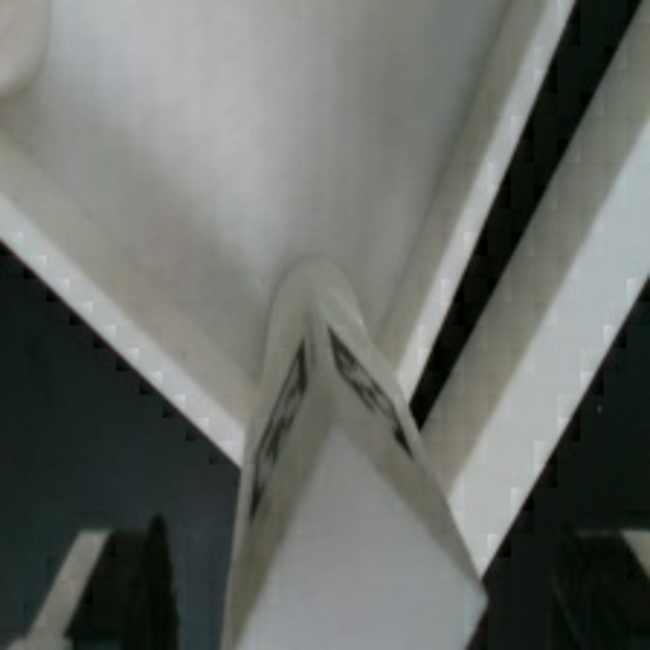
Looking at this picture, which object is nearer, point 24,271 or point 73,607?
point 73,607

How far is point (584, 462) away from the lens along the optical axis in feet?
0.588

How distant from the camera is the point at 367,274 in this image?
0.159 metres

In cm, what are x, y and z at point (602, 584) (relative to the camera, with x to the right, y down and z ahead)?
(4.2, 2.3, 7.0)

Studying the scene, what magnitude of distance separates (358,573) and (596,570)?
1.49 inches

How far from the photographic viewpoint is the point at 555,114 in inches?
6.17

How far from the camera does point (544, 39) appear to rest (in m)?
0.125

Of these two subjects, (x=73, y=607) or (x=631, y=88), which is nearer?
(x=73, y=607)

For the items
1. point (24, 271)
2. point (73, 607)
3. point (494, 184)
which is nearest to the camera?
point (73, 607)

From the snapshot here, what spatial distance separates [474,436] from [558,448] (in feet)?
0.178

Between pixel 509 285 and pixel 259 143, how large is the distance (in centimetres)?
8.9

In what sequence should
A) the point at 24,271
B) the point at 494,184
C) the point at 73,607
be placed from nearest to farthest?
the point at 73,607, the point at 494,184, the point at 24,271

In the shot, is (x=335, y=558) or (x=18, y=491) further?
(x=18, y=491)

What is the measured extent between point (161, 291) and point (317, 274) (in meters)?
0.053

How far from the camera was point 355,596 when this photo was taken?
0.233 feet

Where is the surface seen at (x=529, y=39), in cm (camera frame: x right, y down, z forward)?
(5.6, -4.4, 13.0)

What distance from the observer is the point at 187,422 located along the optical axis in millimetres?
165

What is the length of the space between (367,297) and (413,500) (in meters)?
0.088

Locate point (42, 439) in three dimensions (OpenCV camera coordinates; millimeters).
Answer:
(-101, 24, 162)

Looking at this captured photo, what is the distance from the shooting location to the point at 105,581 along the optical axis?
0.071m

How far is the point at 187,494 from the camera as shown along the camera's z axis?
170mm

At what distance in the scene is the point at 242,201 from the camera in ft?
0.498

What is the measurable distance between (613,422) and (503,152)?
0.091 metres
